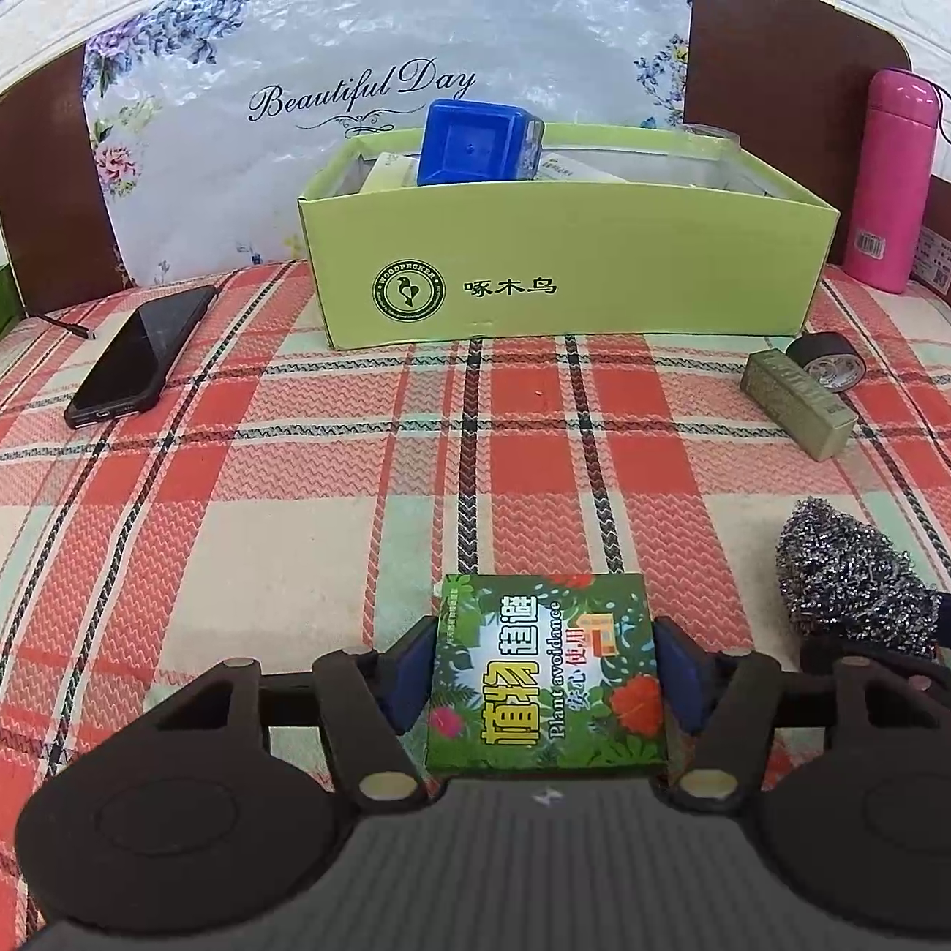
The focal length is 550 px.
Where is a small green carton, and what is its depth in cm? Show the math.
Position in the image: (544, 675)
Opposite edges: (433, 676), (657, 674)
Size in the image = sqrt((657 - 433)**2 + (676 - 674)**2) = 224 px
True size ~ 5.6 cm
Distance from the camera = focal length * true size / size in the image = 550 * 5.6 / 224 = 13.8 cm
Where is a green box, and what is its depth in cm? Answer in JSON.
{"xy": [707, 242], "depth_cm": 24.7}
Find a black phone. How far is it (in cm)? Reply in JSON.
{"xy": [125, 381], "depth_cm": 24.2}
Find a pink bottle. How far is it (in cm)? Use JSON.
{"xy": [902, 100], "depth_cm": 26.5}
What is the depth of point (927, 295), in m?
0.378
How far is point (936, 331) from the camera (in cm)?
33.0
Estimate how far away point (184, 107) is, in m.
0.264
